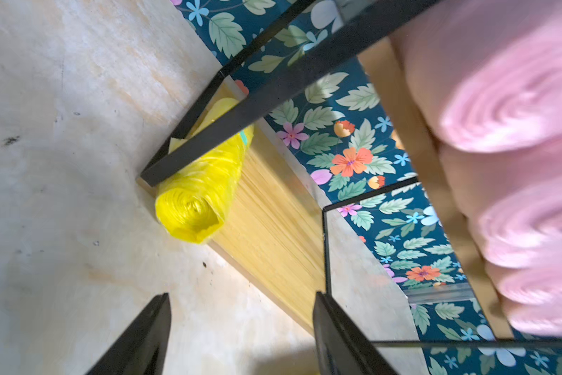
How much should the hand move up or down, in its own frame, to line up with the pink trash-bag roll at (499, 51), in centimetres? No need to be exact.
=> up: 9 centimetres
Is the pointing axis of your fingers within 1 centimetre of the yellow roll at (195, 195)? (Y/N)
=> N
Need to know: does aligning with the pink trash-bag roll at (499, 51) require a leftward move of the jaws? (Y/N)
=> N
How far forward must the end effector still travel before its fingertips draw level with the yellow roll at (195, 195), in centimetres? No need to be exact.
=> around 6 centimetres
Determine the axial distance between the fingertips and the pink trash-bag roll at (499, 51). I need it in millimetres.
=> around 7 millimetres
